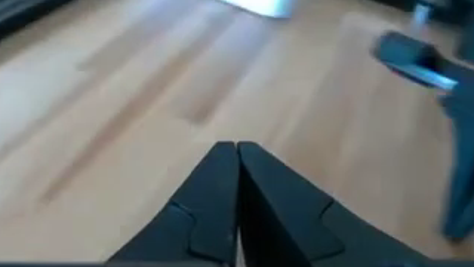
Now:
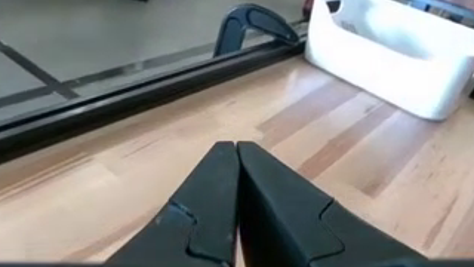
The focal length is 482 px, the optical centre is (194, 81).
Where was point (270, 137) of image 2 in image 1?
[96, 73]
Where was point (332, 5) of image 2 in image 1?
out of view
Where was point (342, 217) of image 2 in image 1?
on the gripper
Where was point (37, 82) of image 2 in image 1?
out of view
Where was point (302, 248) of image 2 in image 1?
on the gripper
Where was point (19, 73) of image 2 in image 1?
out of view
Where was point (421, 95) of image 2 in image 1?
out of view
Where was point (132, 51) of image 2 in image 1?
out of view
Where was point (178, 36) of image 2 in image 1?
out of view
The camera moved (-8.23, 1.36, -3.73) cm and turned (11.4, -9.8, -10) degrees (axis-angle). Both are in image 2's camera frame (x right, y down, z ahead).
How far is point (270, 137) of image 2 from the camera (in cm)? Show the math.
In image 1: (96, 73)
Lens distortion: small
With the camera's turn undone = (96, 73) rotated by (-11.4, 9.8, 10) degrees = (173, 159)
Disparity in x = 173 - 270 = -97 px
Pixels from centre = 173 - 194 = -21 px
Depth = (focal length × move right - pixels from centre × move ahead) / disparity = (482 × (-8.23) - (-21) × (-3.73)) / (-97) = (-3966.86 - 78.33) / (-97) = -4045.19 / (-97) = 41.7 cm
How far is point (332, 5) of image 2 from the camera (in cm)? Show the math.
In image 1: out of view, so can't triangulate
Estimated depth ≈ 63.1 cm
